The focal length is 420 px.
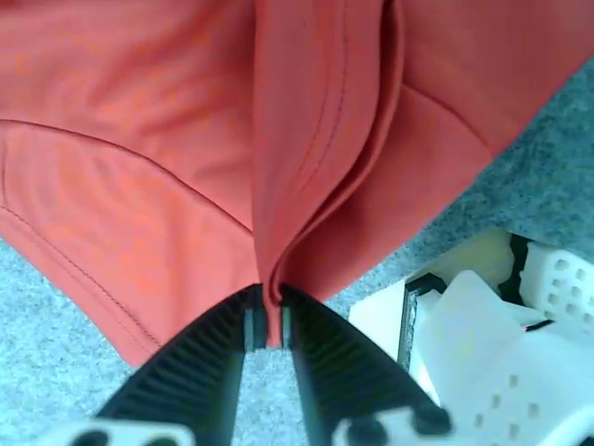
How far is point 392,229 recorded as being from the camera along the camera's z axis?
0.162 m

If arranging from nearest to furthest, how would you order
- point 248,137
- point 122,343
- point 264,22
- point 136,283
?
point 264,22 < point 248,137 < point 136,283 < point 122,343

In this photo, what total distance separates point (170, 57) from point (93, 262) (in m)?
0.091

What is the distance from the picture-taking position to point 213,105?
160mm

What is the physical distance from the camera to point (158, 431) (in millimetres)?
73

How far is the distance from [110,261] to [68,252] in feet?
0.058

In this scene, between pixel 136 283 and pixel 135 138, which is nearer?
pixel 135 138

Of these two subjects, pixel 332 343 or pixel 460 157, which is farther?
pixel 460 157

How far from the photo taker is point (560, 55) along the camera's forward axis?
0.147 meters

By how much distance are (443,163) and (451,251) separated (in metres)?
0.061

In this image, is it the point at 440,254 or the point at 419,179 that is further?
the point at 440,254

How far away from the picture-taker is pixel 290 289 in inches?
5.16

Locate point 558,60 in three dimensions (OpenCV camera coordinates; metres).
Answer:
(0.093, -0.058, 0.148)

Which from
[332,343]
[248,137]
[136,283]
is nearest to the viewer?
[332,343]

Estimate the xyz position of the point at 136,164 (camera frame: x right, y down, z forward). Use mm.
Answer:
(-63, -24, 169)

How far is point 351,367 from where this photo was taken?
0.092 metres

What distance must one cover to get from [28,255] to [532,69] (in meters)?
0.218

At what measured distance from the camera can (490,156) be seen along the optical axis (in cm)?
16.1

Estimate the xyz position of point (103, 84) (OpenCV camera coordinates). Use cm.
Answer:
(-7.0, -5.1, 15.5)

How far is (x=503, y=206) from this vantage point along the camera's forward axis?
0.584 ft

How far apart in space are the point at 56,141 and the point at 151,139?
0.037m

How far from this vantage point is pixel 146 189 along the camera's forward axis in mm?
172

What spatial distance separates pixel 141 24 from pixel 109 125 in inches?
1.55
